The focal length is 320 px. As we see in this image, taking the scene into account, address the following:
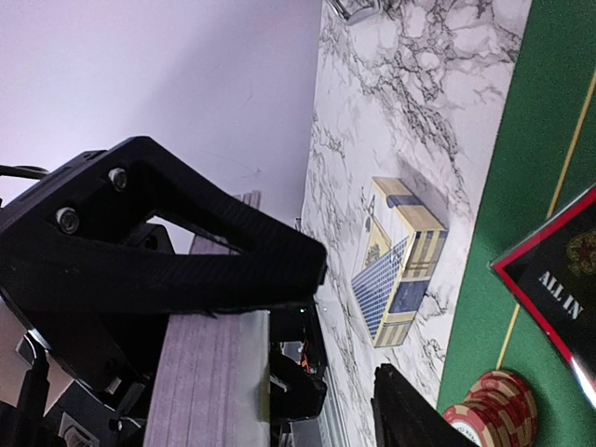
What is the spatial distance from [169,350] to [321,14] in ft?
1.546

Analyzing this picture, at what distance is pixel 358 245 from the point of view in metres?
0.283

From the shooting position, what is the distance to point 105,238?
0.080m

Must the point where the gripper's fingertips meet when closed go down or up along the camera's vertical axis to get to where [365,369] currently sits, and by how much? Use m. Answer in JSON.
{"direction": "down", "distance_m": 0.076}

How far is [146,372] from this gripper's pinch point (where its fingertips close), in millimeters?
71

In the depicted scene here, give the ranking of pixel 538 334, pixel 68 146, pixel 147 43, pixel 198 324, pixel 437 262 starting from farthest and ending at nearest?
pixel 68 146 → pixel 147 43 → pixel 437 262 → pixel 538 334 → pixel 198 324

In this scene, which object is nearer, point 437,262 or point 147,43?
point 437,262

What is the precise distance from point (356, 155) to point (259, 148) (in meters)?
0.287

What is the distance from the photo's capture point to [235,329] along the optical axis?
0.060 m

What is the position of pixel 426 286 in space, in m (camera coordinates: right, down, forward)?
(0.075, 0.036, 0.165)

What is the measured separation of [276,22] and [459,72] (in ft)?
1.284

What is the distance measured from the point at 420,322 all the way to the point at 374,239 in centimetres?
5.8

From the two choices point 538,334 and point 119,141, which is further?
point 119,141

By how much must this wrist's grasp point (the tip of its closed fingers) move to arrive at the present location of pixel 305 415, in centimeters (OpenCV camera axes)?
(0.4, 1.7, 0.6)

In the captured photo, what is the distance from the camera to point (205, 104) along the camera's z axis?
0.488 metres

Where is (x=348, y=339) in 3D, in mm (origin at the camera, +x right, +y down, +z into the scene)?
(58, 118, 302)

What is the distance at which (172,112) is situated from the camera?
1.600ft

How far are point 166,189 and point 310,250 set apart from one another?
0.157ft

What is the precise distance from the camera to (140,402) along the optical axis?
0.107m

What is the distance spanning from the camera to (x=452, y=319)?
0.140 meters

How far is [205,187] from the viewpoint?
86 mm

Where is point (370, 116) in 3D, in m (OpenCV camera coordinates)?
(0.066, -0.086, 0.249)

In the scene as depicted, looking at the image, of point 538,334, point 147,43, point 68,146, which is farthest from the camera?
point 68,146

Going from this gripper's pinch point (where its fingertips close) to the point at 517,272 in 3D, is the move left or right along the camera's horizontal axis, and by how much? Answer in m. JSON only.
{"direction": "right", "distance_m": 0.074}

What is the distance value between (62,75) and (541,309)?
0.640m

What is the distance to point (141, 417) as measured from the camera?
10.0 cm

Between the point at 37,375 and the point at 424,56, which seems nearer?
the point at 37,375
